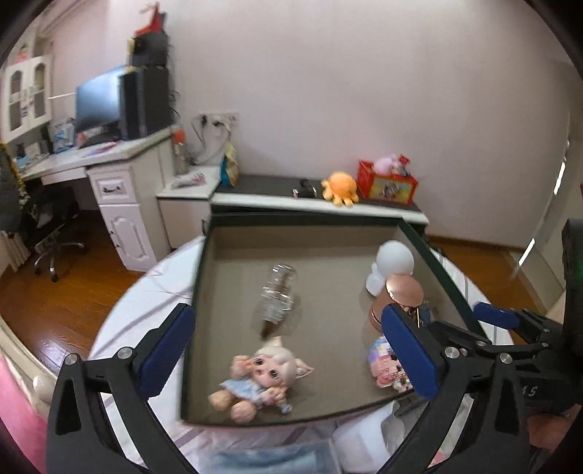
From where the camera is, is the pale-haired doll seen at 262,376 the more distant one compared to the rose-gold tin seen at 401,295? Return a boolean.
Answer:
false
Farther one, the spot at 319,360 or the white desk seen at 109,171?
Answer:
white desk seen at 109,171
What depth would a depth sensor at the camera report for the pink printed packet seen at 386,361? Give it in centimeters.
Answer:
16.6
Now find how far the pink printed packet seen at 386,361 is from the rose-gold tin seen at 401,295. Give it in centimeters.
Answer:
6.5
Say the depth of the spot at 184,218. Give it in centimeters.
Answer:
108.8
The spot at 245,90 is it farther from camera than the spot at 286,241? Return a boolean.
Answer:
true
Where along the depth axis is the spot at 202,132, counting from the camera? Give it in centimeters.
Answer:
115.3
